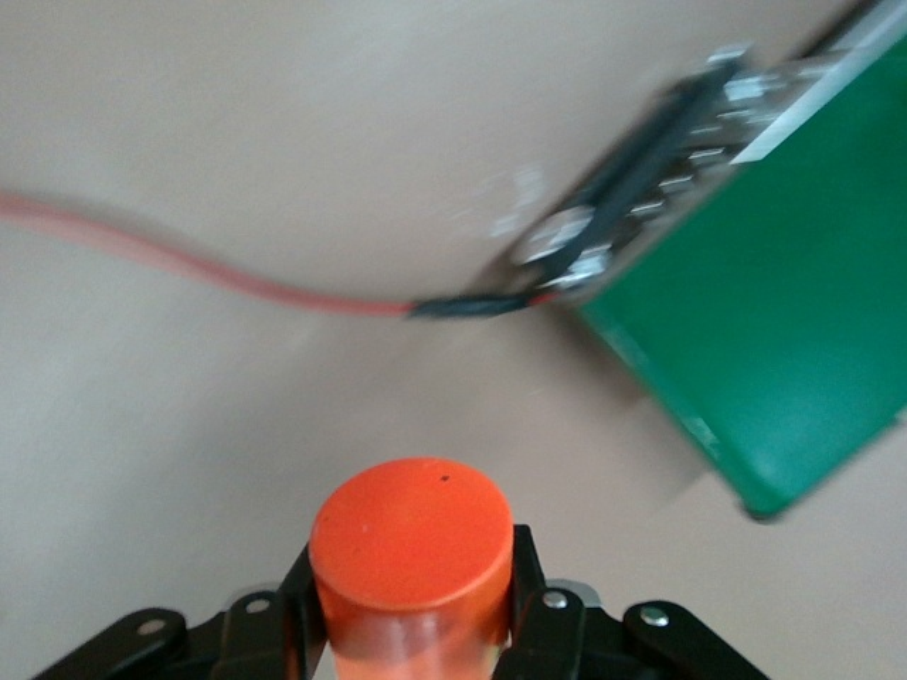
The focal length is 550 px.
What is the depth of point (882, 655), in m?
0.411
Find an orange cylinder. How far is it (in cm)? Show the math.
Location: (411, 544)
Opposite edges: (313, 568), (510, 568)
Size in pixels = 510 − 313 = 197 px
True size ≈ 4.3 cm
Distance from the camera = focal length × true size ÷ size in pixels = 550 × 4.3 ÷ 197 = 12.0 cm
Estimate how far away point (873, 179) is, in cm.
20.8
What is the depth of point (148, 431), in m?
0.270
